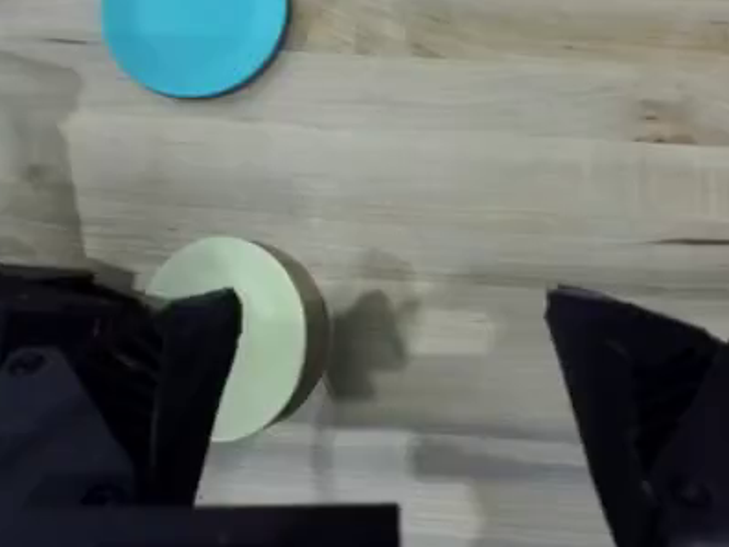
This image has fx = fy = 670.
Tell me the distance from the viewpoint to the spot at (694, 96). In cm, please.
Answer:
39.2 cm
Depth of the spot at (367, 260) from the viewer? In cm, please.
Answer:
40.2 cm
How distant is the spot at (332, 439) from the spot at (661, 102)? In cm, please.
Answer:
28.0 cm
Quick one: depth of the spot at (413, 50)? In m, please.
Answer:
0.407 m
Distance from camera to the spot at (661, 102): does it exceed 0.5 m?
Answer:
no
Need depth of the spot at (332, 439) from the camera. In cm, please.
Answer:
39.7 cm
